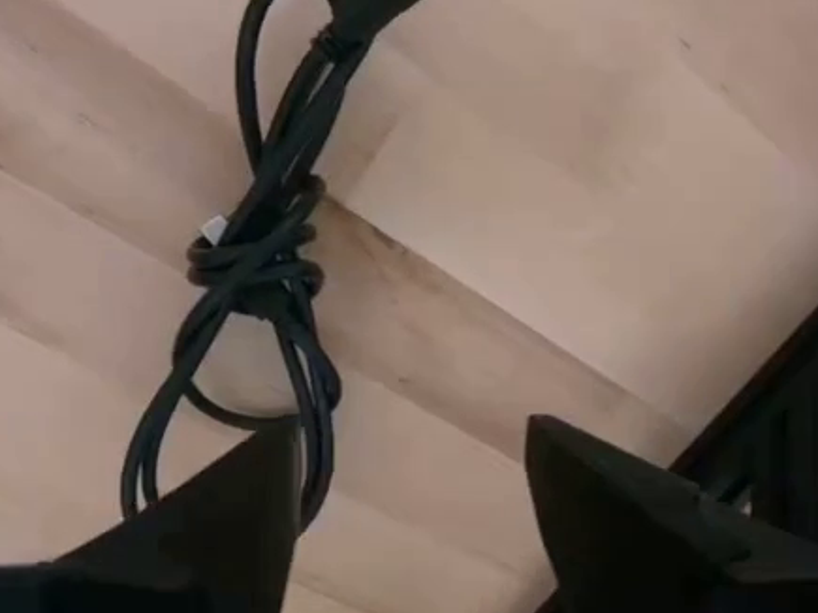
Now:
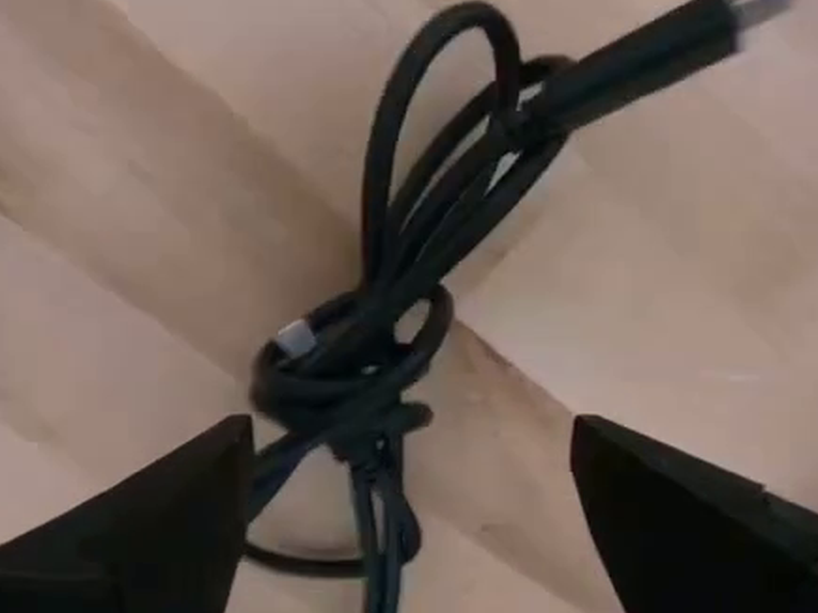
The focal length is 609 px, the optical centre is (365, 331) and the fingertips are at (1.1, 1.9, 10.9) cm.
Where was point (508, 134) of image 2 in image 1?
[320, 47]
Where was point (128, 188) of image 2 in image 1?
[82, 134]
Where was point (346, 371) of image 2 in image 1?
[247, 238]
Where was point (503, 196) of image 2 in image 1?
[327, 96]
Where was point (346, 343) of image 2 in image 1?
[241, 213]
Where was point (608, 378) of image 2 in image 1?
[479, 248]
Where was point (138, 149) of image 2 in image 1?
[85, 103]
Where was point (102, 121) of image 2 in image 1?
[56, 84]
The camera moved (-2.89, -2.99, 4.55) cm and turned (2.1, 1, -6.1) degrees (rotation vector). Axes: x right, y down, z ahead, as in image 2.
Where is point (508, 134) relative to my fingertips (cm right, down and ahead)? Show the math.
Same point in image 1: (320, 47)
Lens distortion: small
Corrected for the turn = (320, 47) rotated by (-2.1, -1, 6.1) degrees = (339, 70)
Parallax in x = 339 − 508 = -169 px
Pixels from centre = 339 − 365 = -26 px
Depth = (focal length × move right − pixels from centre × move ahead) ÷ parallax = (609 × (-2.89) − (-26) × 4.55) ÷ (-169) = (-1760.01 − (-118.3)) ÷ (-169) = -1641.71 ÷ (-169) = 9.7 cm
Right of the camera = (x − centre x) × depth ÷ focal length = (508 − 365) × 9.7 ÷ 609 = 2.3 cm
Down from the camera = (y − centre y) × depth ÷ focal length = (134 − 331) × 9.7 ÷ 609 = -3.1 cm
Offset = (right, down, depth) − fingertips = (2.3, -3.1, 9.7) − (1.1, 1.9, 10.9) = (1.2, -5.0, -1.2) cm
Between the fingers? no
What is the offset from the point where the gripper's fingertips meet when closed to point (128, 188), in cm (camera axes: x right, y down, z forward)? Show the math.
Same point in image 1: (82, 134)
Lens distortion: small
Corrected for the turn = (82, 134) rotated by (-2.1, -1, 6.1) degrees = (94, 128)
Parallax in y = 128 − 188 = -60 px
Pixels from centre = 128 − 331 = -203 px
Depth = (focal length × move down − pixels from centre × move ahead) ÷ parallax = (609 × (-2.99) − (-203) × 4.55) ÷ (-60) = (-1820.91 − (-923.65)) ÷ (-60) = -897.26 ÷ (-60) = 15.0 cm
Right of the camera = (x − centre x) × depth ÷ focal length = (128 − 365) × 15.0 ÷ 609 = -5.8 cm
Down from the camera = (y − centre y) × depth ÷ focal length = (188 − 331) × 15.0 ÷ 609 = -3.5 cm
Offset = (right, down, depth) − fingertips = (-5.8, -3.5, 15.0) − (1.1, 1.9, 10.9) = (-6.9, -5.4, 4.1) cm
Between the fingers? no
